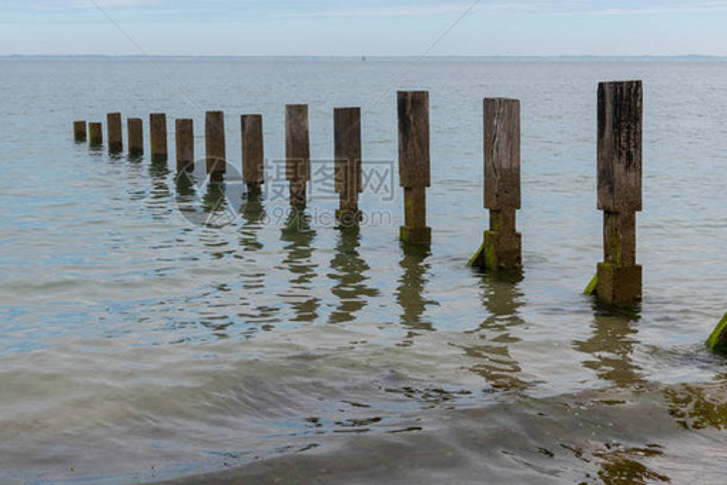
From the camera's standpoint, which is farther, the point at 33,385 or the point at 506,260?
the point at 506,260

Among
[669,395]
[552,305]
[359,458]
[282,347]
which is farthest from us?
[552,305]

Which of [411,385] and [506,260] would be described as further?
[506,260]

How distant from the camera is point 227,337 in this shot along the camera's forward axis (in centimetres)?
809

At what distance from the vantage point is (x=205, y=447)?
561 centimetres

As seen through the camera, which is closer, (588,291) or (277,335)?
(277,335)

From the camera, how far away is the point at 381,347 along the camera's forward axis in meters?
7.87

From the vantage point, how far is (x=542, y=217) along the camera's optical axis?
15.3 metres

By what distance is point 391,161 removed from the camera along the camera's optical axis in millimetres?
24423

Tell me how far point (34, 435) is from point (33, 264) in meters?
5.65

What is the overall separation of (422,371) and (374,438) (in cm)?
170

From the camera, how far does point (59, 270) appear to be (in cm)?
1081

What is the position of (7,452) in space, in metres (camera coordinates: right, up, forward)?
(-2.02, -1.20, 5.52)

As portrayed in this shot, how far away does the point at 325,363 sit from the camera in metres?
7.37

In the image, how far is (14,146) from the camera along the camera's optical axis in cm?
2700

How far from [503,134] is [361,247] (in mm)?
3176

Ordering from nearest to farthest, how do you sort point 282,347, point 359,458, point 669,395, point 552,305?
point 359,458, point 669,395, point 282,347, point 552,305

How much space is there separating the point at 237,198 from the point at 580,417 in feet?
37.4

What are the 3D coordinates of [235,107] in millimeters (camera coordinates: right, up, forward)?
(-6632, 7003, 50602)

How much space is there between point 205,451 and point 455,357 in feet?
8.73

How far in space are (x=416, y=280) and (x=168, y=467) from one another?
560cm

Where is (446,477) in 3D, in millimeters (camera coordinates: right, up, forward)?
(417, -1186, 5101)

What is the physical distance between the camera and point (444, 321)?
875 centimetres
